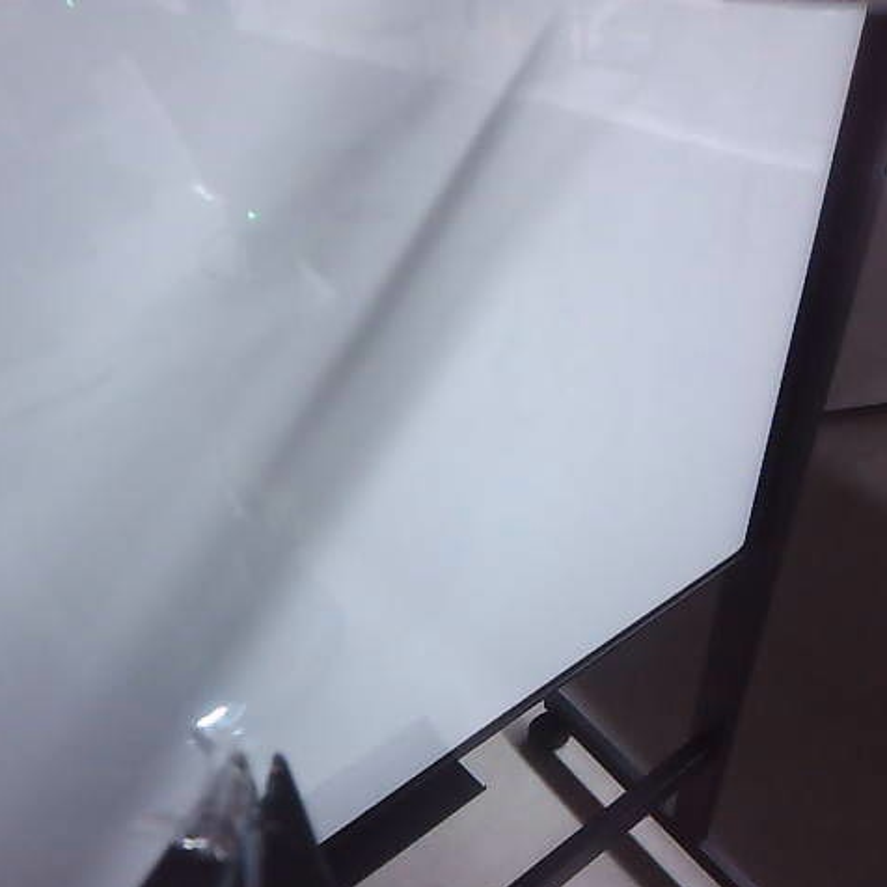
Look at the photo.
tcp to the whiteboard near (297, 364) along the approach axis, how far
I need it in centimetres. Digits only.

27.6

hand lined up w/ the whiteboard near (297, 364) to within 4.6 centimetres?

no

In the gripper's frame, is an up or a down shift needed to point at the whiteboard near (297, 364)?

down

